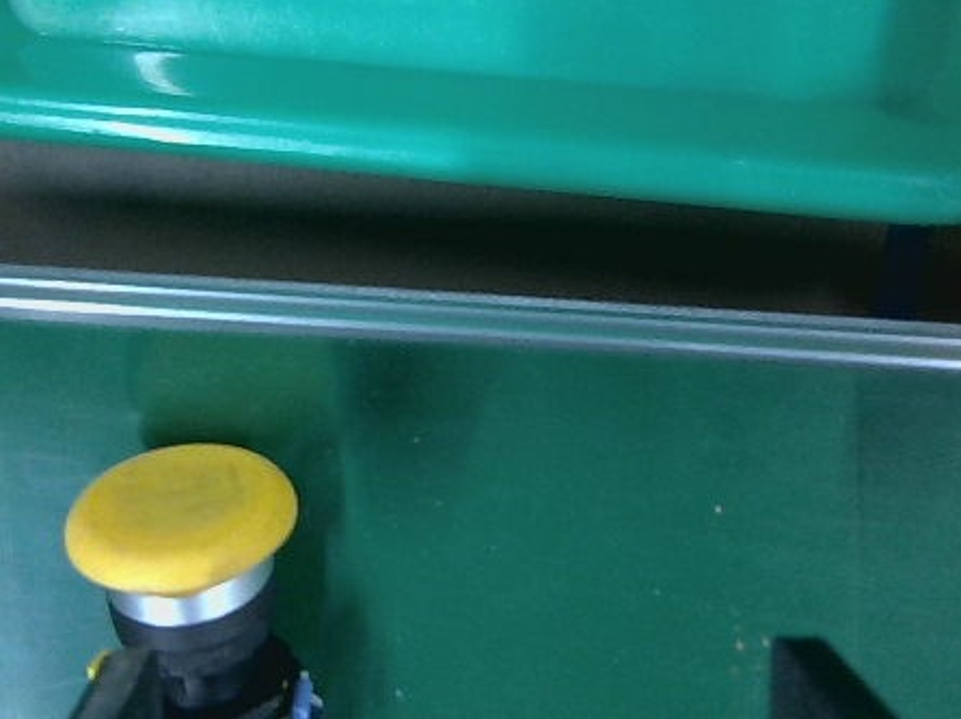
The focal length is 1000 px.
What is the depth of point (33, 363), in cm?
18.6
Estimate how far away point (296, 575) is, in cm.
19.5
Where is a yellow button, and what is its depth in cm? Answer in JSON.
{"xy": [180, 519], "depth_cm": 17.0}
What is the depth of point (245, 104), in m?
0.215
